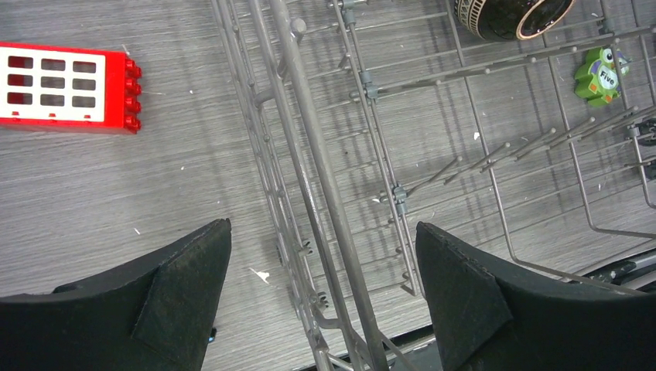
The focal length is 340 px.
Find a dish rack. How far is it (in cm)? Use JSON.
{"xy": [345, 89], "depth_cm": 34.8}
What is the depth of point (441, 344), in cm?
11.6
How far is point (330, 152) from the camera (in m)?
0.342
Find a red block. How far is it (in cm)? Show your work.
Location: (71, 89)
Opposite edges: (68, 131), (71, 48)
Span in the image = √((71 − 68)² + (131 − 48)²) = 83 px
Real span ≈ 6.7 cm
Distance = focal length × real span ÷ span in the image = 340 × 6.7 ÷ 83 = 27.4 cm
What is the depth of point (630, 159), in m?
0.428
